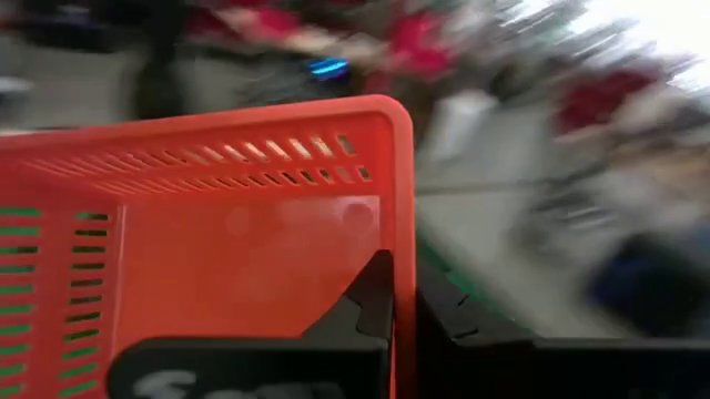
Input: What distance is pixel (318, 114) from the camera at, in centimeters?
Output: Close to 9.8 cm.
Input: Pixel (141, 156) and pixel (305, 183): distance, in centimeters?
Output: 6.4 cm or so.
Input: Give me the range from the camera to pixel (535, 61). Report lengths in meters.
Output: The camera is 2.993 m from pixel (535, 61).
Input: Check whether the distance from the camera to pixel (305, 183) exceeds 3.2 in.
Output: yes
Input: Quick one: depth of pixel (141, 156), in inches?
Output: Roughly 5.2 in.
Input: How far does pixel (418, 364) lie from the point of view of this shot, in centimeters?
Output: The depth is 7.9 cm.
